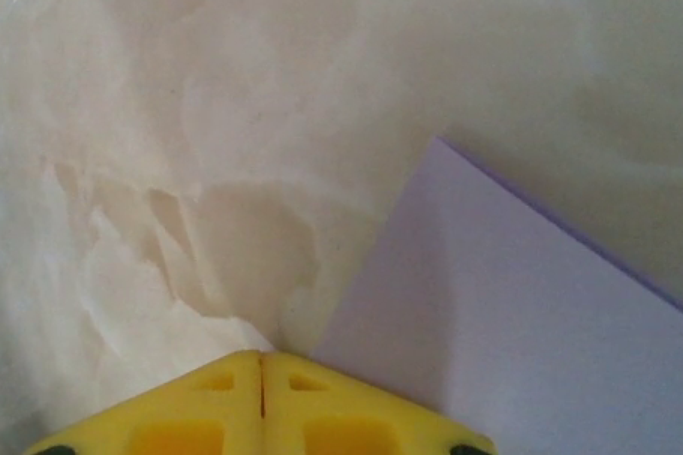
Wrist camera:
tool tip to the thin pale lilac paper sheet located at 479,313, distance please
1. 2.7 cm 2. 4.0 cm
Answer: 2
